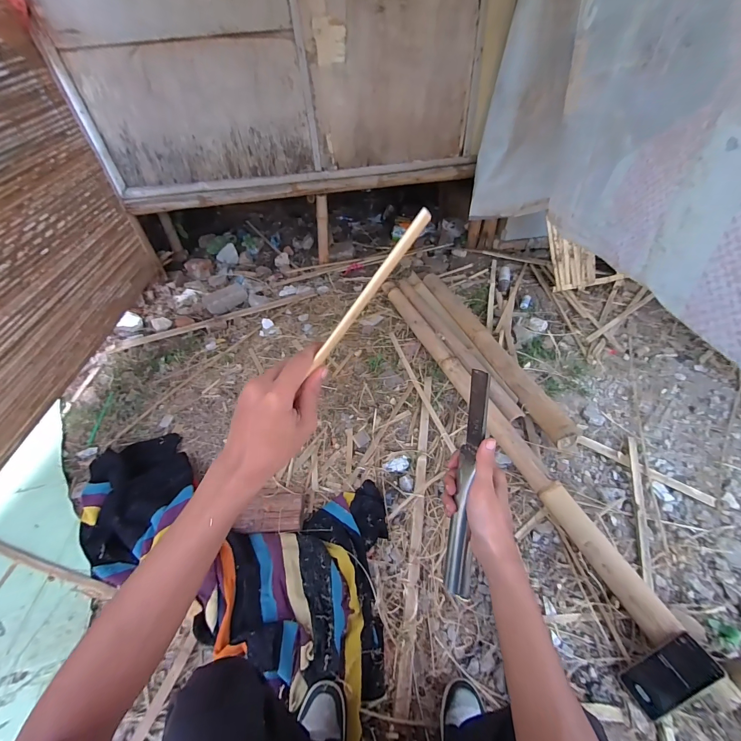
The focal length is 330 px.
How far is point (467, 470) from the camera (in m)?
0.38
